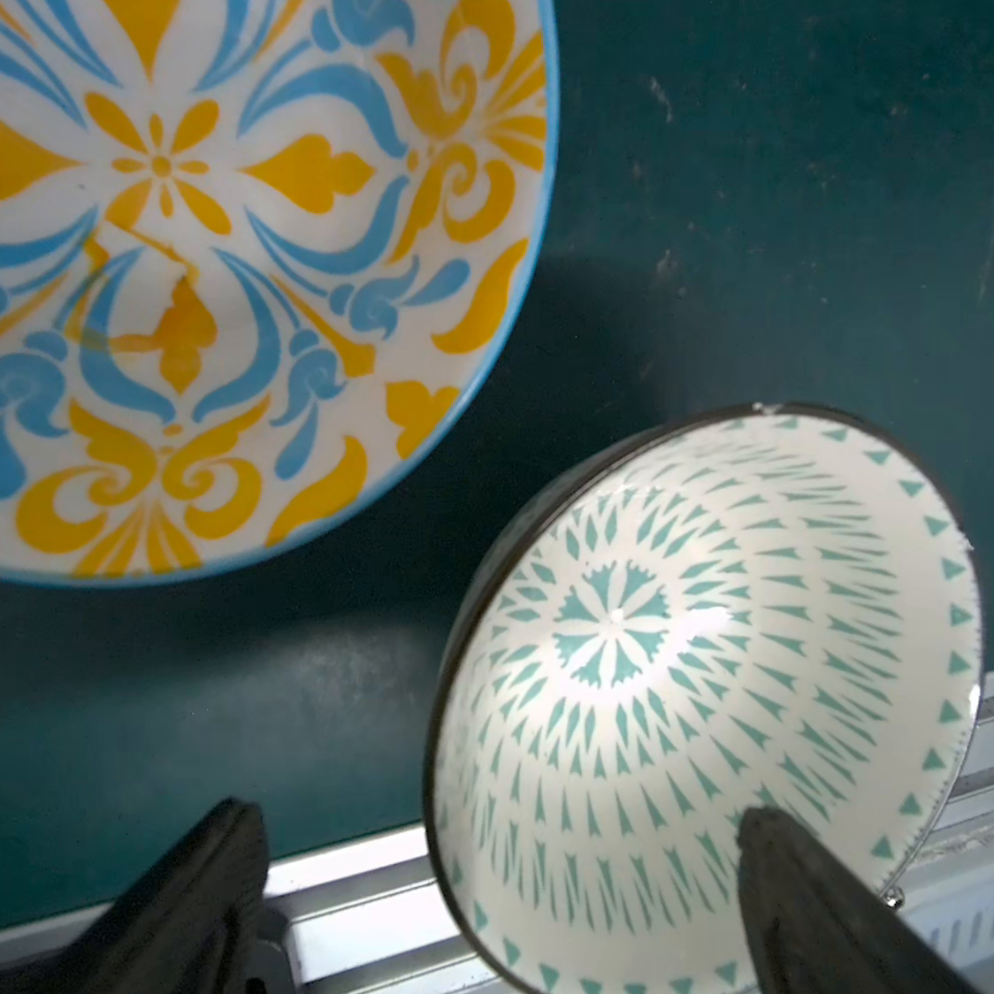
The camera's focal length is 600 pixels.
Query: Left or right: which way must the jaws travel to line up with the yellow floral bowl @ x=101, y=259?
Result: left
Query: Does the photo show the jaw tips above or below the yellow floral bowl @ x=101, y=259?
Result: below
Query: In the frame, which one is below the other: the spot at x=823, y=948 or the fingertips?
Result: the spot at x=823, y=948
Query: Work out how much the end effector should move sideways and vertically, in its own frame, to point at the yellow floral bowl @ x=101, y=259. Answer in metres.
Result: 0.073 m to the left and 0.076 m up
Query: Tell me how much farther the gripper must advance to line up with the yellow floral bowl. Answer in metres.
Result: ~0.054 m
